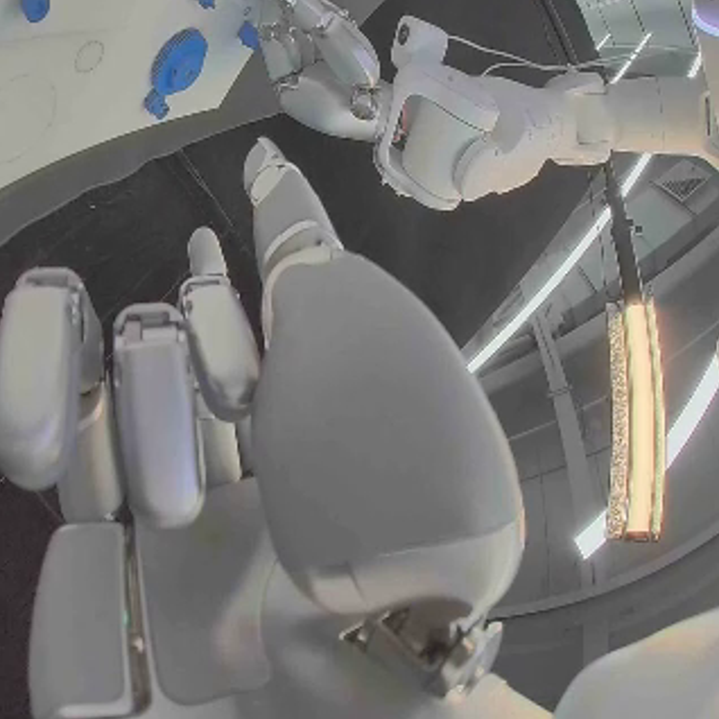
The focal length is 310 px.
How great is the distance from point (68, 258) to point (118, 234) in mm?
158

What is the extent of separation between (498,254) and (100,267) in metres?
1.422

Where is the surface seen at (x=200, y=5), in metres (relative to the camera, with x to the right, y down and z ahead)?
(-0.122, -0.236, 0.156)

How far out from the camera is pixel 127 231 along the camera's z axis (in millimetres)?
623

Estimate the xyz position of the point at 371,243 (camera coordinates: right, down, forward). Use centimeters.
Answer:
(5.4, -35.1, 113.2)

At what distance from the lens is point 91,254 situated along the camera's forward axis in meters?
0.530

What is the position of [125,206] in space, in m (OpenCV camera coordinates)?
(-0.630, -0.319, 0.617)

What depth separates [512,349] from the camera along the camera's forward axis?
10.227 ft

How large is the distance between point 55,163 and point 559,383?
297.6 cm

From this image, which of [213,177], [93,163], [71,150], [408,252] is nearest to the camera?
[71,150]

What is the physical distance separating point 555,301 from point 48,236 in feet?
11.193

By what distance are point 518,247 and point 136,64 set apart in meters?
1.413

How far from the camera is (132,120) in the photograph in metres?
0.201

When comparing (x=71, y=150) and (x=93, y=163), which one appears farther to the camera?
(x=93, y=163)

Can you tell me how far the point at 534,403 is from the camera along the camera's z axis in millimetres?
2690

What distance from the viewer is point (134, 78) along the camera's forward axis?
0.523 feet

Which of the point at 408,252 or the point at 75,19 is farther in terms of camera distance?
the point at 408,252

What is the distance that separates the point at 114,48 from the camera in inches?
4.63

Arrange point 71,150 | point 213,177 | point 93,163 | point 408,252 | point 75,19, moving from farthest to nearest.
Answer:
1. point 408,252
2. point 213,177
3. point 93,163
4. point 71,150
5. point 75,19

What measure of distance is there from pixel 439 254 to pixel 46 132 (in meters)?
1.228

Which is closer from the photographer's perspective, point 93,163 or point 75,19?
point 75,19

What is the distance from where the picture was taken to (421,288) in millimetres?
1234

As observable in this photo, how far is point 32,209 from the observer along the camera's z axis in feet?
0.495
